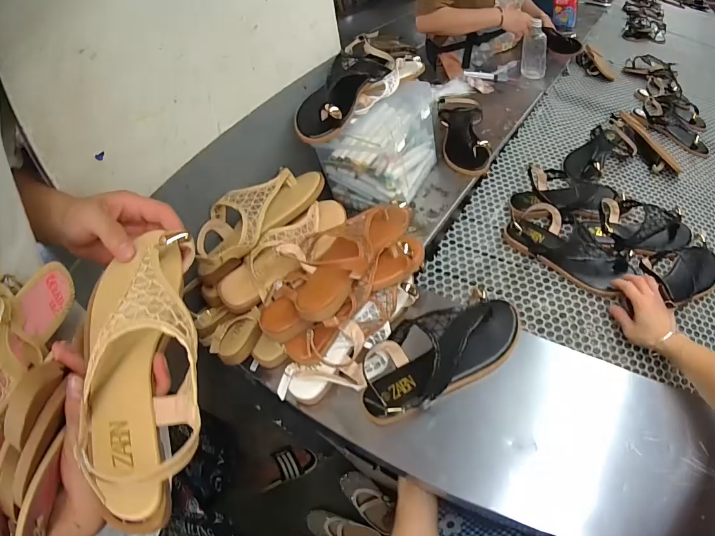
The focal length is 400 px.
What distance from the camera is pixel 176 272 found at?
30.5 cm

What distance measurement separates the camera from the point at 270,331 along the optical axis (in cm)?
49.7

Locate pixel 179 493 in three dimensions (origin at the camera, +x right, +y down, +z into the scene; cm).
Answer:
(-28.0, 31.7, 46.8)

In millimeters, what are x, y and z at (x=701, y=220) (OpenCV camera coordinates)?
(659, -98, 551)

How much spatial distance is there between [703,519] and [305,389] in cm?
53.0

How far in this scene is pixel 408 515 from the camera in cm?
41.9

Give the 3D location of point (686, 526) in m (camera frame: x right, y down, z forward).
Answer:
(0.353, 0.311, 0.262)

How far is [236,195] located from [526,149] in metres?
0.59

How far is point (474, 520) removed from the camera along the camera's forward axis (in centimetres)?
47.6

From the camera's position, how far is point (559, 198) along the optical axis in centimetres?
63.7

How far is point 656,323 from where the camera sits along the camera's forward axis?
420 mm

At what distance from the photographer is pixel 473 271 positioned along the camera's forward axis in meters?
0.62

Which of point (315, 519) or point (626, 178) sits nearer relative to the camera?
point (626, 178)

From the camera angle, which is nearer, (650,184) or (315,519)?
(650,184)

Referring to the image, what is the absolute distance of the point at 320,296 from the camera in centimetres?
48.3

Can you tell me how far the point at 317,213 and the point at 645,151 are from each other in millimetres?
699

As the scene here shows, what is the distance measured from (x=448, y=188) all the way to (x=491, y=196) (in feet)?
0.28

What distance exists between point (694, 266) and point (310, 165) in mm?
664

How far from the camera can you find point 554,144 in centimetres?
77.6

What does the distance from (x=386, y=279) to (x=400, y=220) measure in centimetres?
9.1

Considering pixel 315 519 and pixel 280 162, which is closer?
pixel 280 162
